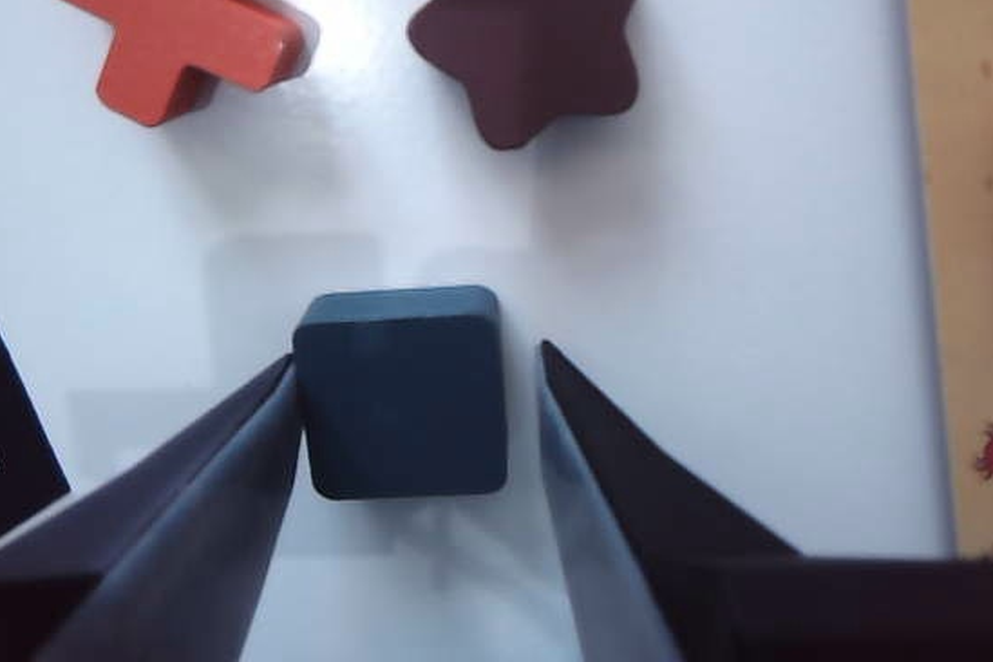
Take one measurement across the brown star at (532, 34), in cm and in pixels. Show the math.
Physical size ≈ 3.1 cm
Endpoints: (431, 1), (636, 69)
Size in the image = √((636 - 431)² + (69 - 1)²) = 216 px
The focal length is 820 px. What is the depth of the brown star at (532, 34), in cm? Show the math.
Depth = focal length · physical size / size in the image = 820 · 3.1 / 216 = 11.8 cm
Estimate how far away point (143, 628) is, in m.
0.073
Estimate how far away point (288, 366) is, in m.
0.136
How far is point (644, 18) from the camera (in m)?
0.130
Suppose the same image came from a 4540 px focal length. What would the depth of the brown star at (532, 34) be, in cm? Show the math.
Depth = focal length · physical size / size in the image = 4540 · 3.1 / 216 = 65.2 cm
